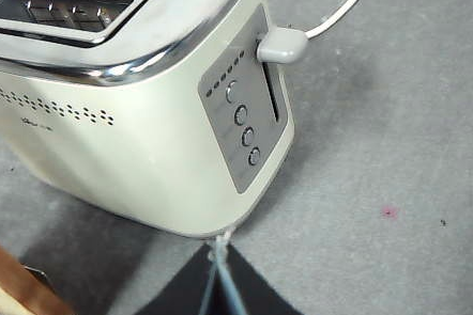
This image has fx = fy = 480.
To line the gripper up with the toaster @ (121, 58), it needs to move 5.4 centimeters to the left.
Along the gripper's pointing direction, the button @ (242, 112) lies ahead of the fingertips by 18.9 centimeters.
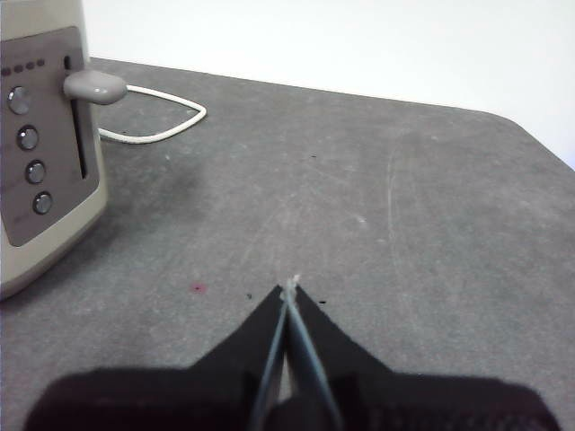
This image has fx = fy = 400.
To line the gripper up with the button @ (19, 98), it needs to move 13.9 centimeters to the left.
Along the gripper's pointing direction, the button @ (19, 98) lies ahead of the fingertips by 9.7 centimeters.
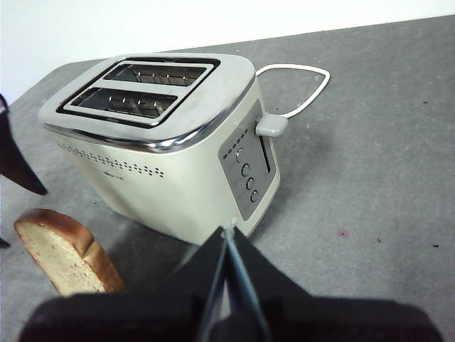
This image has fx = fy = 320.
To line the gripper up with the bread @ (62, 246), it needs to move 14.0 centimeters to the left.
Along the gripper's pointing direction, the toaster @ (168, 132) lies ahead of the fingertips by 14.6 centimeters.
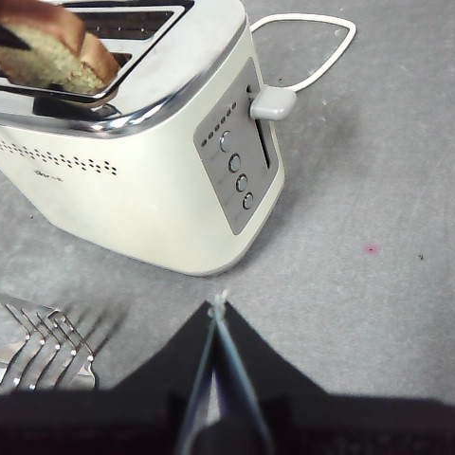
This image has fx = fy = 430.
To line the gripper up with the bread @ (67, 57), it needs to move 8.9 centimeters to the left.
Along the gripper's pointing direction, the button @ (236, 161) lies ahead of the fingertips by 18.5 centimeters.
